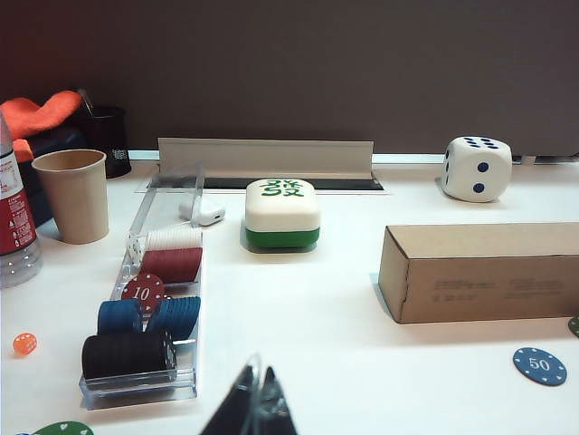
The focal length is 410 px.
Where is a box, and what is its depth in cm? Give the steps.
Location: (493, 271)
Edge pixels: (478, 225), (480, 319)
Span in the image = sqrt((480 - 478)^2 + (319 - 225)^2) = 94 px
Real span ≈ 8.8 cm
Depth = focal length * real span / span in the image = 410 * 8.8 / 94 = 38.4 cm
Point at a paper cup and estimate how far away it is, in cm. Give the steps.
Location: (73, 177)
Edge pixels: (68, 149), (72, 243)
Span in the image = sqrt((72 - 68)^2 + (243 - 149)^2) = 94 px
Real span ≈ 10.9 cm
Depth = focal length * real span / span in the image = 410 * 10.9 / 94 = 47.5 cm
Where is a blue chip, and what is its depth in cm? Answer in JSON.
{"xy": [536, 362], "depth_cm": 33.0}
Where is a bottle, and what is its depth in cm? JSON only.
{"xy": [21, 258], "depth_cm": 39.6}
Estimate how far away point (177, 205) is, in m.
0.564
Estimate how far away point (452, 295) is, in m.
0.361
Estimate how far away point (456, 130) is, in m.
0.744
